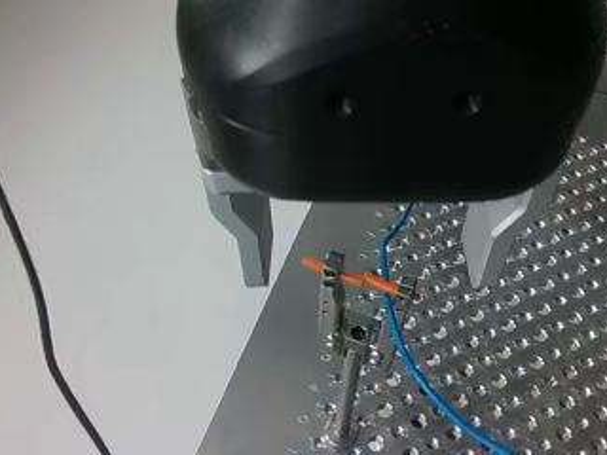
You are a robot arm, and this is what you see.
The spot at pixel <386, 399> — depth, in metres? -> Estimated at 0.334m.
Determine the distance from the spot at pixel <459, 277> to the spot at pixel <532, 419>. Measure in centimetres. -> Around 10.0cm.
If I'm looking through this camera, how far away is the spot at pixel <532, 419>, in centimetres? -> Looks like 32.7cm.
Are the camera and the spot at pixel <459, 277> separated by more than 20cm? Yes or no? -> Yes
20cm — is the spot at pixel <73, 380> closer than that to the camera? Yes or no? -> No
